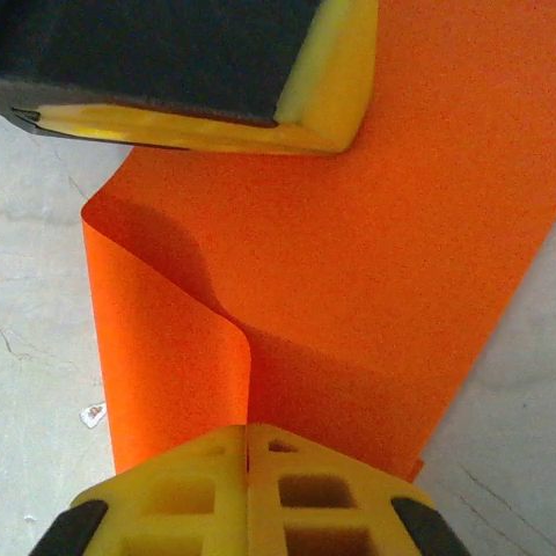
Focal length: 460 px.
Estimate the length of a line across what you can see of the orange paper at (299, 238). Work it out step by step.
True size ≈ 10.6 cm
Edges: (87, 238), (542, 238)
Apparent size = 542 − 87 = 455 px
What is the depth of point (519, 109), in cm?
8.5
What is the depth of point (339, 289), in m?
0.093
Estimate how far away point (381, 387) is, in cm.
8.6
